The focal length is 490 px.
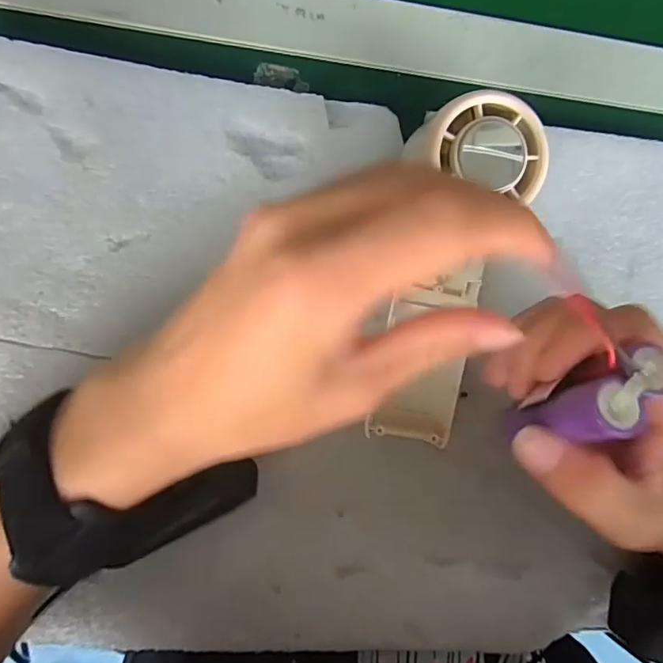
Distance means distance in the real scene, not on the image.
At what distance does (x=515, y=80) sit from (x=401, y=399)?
19.9cm

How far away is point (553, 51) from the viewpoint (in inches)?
10.63

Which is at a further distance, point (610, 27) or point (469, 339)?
point (610, 27)

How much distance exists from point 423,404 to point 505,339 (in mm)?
106

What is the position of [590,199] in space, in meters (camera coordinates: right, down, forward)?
(0.146, -0.075, 0.259)

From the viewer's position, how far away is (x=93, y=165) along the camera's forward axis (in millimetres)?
235

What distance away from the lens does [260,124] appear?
244 mm

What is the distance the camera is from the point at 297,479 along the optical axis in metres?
0.25

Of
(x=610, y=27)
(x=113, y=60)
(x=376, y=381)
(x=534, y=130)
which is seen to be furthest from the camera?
(x=610, y=27)

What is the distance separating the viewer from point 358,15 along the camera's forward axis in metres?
0.25

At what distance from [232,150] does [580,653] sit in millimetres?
378

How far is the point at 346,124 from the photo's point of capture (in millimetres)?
248

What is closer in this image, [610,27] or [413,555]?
[413,555]

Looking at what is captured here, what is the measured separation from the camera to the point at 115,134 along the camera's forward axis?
0.769ft

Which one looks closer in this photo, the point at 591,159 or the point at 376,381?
the point at 376,381

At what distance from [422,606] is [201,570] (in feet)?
0.37

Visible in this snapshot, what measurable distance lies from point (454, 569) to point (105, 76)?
0.998 ft

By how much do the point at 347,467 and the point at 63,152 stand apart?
0.21 m

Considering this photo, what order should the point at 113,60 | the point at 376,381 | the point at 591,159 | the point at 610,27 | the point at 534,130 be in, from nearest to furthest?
the point at 376,381, the point at 534,130, the point at 113,60, the point at 591,159, the point at 610,27

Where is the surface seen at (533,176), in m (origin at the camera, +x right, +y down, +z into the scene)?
(0.089, -0.069, 0.203)

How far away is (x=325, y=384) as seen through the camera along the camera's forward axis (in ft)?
0.46

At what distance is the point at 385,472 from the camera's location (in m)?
0.26

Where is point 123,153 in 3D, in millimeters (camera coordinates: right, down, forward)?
(-101, -88, 236)
